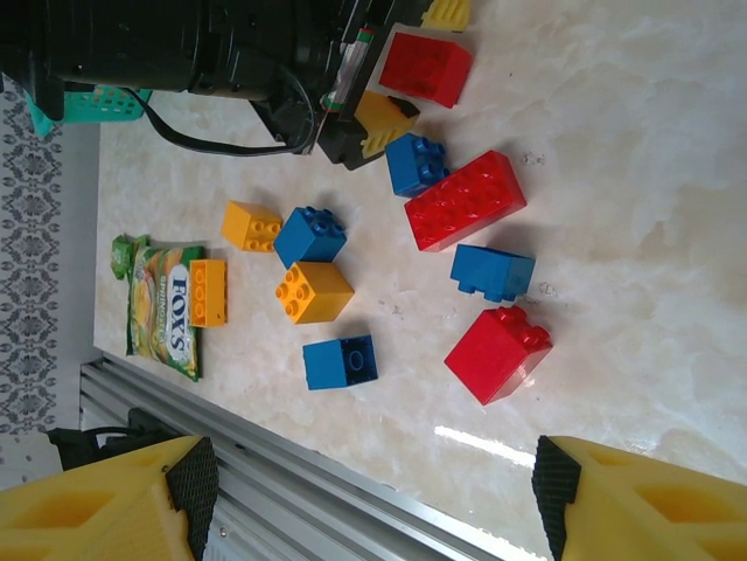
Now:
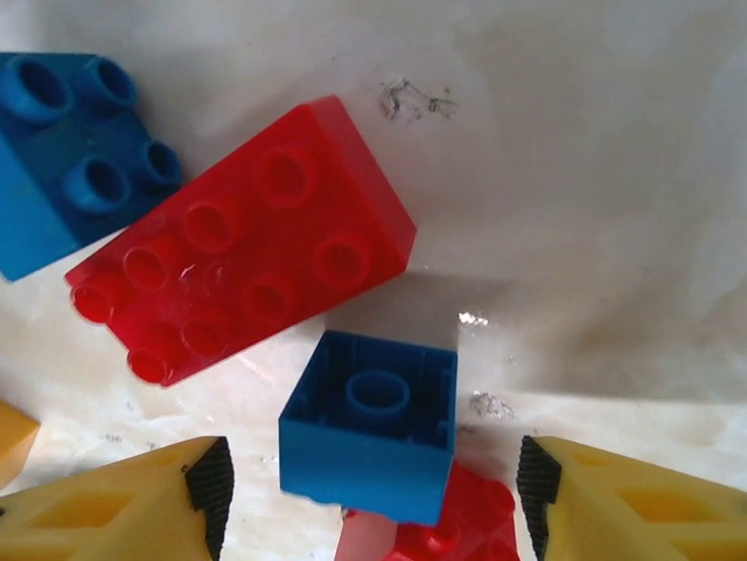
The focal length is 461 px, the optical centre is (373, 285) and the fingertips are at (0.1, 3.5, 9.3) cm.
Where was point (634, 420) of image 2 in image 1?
[612, 300]
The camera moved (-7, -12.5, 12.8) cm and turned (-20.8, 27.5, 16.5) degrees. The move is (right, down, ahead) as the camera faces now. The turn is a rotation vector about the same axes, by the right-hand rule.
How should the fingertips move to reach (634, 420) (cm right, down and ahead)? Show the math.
Same point in image 1: (612, 300)
Lens distortion: small
Corrected for the turn = (612, 300) rotated by (20.8, -27.5, -16.5) degrees = (351, 98)
Shift in y = 98 − 420 = -322 px
Pixels from centre = 98 − 285 = -187 px
Depth = (focal length × move down − pixels from centre × move ahead) ÷ shift = (461 × (-12.5) − (-187) × 12.8) ÷ (-322) = (-5762.5 − (-2393.6)) ÷ (-322) = -3368.9 ÷ (-322) = 10.5 cm
Right of the camera = (x − centre x) × depth ÷ focal length = (634 − 373) × 10.5 ÷ 461 = 5.9 cm
Down from the camera = (y − centre y) × depth ÷ focal length = (420 − 285) × 10.5 ÷ 461 = 3.1 cm
From the fingertips = (right, down, depth) − fingertips = (5.9, 3.1, 10.5) − (0.1, 3.5, 9.3) = (5.8, -0.4, 1.2) cm
Between the fingers? no
